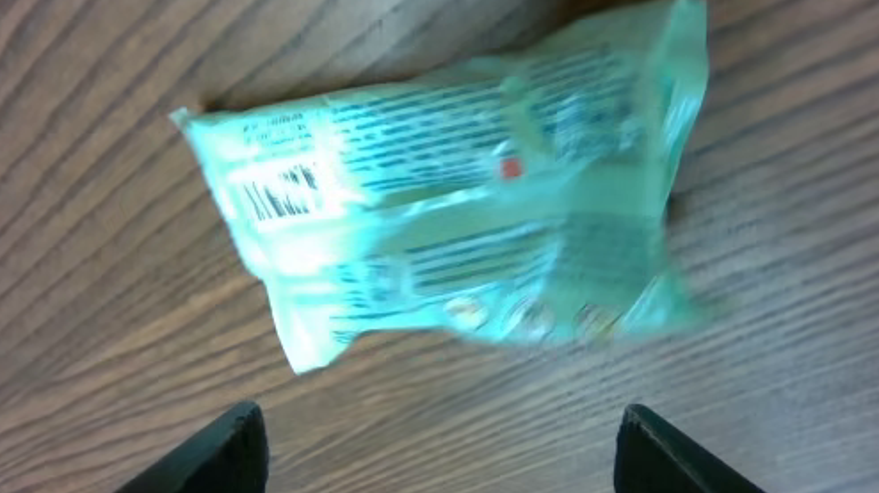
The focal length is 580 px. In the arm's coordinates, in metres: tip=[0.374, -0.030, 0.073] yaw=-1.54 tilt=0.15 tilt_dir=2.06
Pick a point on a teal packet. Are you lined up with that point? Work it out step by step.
Teal packet: at (440, 200)
Where the gripper would land: (468, 263)
Error right in the picture ~ -0.008 m
Error up in the picture ~ 0.015 m
Picture right, in the arm's axes = (cos(yaw), sin(yaw)) = (cos(-1.54), sin(-1.54)) = (0.031, -1.000)
Picture up, in the arm's axes = (-sin(yaw), cos(yaw)) = (1.000, 0.031)
Move = error right * picture right + error up * picture up = -0.008 * (0.031, -1.000) + 0.015 * (1.000, 0.031) = (0.015, 0.008) m
New position = tip + move = (0.374, -0.030) + (0.015, 0.008) = (0.389, -0.022) m
Length of the move = sqrt(0.015**2 + 0.008**2) = 0.017 m
Lined up (within 0.02 m)? 0.017 < 0.02, so yes
